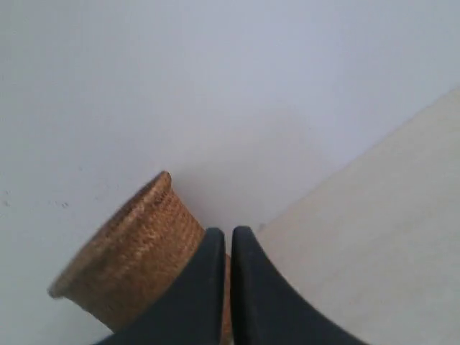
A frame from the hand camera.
The distance from the fingertips to the basket at (130,251) is 419 millimetres.
